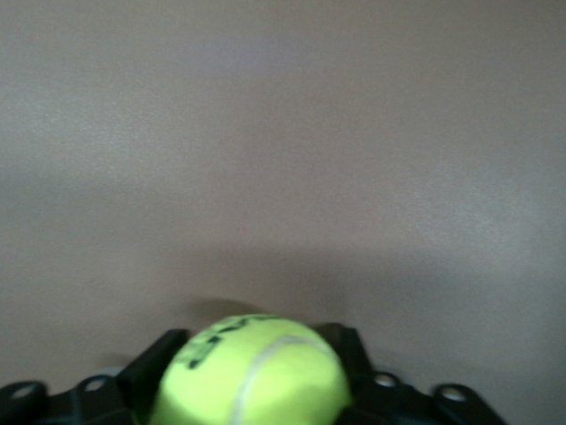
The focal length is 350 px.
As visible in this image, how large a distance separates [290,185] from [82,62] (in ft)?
0.326

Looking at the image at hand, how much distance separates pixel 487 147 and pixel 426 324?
3.38 inches

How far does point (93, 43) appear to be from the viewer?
0.144 metres

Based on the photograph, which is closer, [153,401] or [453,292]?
[153,401]

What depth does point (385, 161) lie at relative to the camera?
0.508ft

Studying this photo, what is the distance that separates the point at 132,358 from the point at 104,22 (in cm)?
14.0

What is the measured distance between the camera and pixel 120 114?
14.5 centimetres

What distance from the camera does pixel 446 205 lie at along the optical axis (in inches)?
6.19

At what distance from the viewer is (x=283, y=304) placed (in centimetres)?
15.1

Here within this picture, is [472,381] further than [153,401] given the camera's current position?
Yes

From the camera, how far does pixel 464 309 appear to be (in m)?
0.158

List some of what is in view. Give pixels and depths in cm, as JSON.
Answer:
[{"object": "tennis ball", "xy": [254, 376], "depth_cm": 10.1}]

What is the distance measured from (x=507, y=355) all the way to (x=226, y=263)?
13.7cm

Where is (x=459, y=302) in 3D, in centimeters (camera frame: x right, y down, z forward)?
(8.1, 4.1, 15.8)

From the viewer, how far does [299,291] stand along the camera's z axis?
0.151 meters

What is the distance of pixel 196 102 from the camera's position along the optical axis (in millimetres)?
148

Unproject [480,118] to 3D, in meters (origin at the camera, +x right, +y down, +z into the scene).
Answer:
(0.091, -0.043, 0.159)
